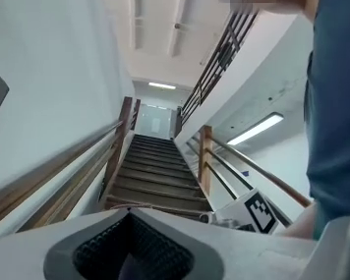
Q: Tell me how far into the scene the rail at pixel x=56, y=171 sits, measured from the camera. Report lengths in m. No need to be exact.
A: 0.48 meters
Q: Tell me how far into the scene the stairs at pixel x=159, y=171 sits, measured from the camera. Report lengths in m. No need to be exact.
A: 2.32 meters
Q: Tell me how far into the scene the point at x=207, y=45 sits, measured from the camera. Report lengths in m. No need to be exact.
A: 4.70 meters
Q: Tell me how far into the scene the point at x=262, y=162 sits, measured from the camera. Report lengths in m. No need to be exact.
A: 3.01 meters
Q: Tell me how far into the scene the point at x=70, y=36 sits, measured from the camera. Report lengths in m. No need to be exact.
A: 0.49 meters
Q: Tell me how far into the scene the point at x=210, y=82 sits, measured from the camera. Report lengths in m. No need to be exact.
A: 3.00 meters
